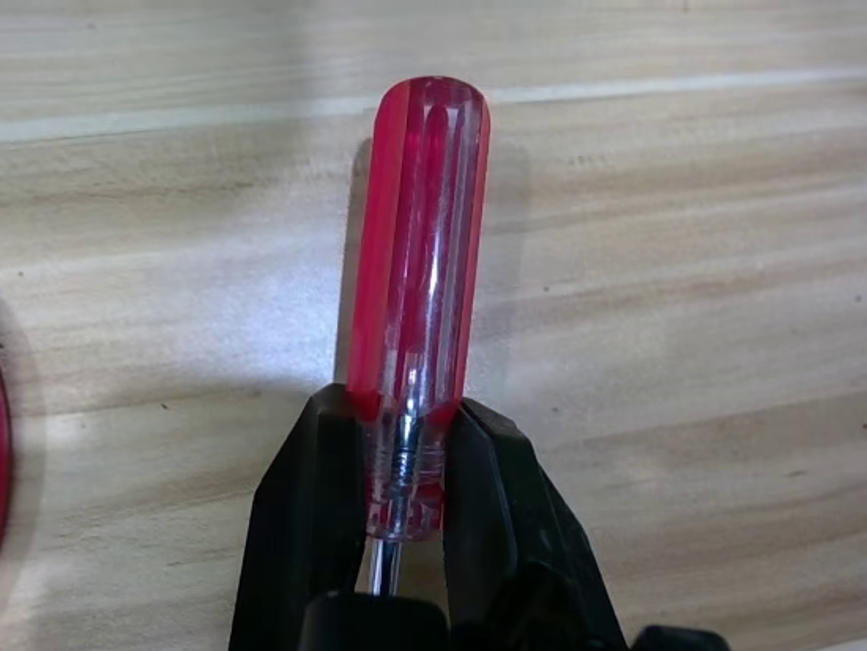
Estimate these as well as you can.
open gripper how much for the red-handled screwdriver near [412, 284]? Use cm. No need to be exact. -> 2 cm
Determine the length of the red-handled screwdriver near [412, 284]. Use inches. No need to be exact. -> 3 in
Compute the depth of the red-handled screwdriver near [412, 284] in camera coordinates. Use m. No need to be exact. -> 0.11 m
